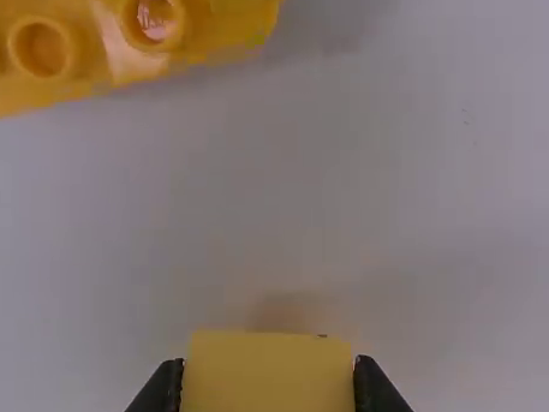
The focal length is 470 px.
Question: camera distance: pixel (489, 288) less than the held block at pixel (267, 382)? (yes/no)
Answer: no

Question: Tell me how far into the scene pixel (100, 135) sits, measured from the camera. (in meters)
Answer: 0.091 m

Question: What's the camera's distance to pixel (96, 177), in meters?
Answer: 0.094 m

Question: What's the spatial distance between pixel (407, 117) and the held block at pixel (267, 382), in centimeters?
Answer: 5.6 cm

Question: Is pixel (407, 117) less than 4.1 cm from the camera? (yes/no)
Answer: no

